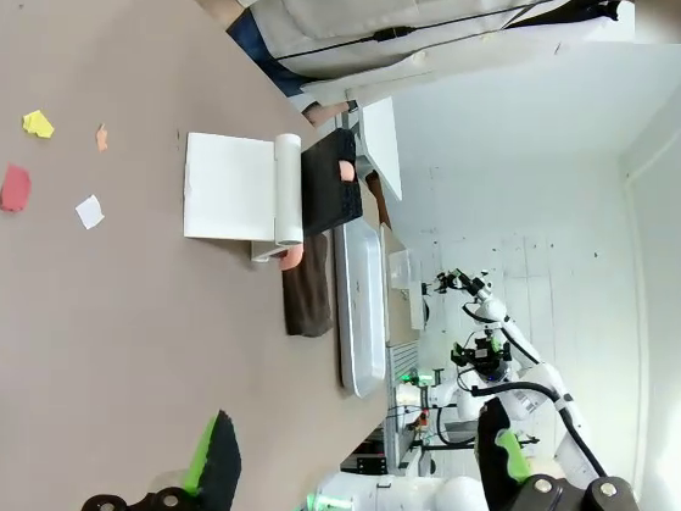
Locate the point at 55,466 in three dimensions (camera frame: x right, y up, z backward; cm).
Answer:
(-17.7, -13.0, -21.2)

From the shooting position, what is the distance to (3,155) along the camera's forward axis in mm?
203

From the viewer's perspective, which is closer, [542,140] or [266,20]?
[266,20]

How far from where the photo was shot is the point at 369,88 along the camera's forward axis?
2.568 ft

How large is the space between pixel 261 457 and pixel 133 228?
30.3 cm

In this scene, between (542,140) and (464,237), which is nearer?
(542,140)

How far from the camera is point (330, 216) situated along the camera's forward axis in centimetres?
38.3

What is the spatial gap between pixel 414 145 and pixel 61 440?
3.867 m

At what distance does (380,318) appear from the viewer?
1045mm

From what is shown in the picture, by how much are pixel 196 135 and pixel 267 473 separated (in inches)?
15.21

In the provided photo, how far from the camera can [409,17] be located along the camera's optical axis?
614 mm

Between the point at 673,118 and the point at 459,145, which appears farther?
the point at 459,145

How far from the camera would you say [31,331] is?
0.216 m

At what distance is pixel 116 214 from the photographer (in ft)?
0.983

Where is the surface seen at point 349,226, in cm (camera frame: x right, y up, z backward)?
(1.8, 6.0, -89.9)

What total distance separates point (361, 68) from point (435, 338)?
10.281 feet

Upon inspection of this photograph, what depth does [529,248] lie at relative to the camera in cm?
376.0
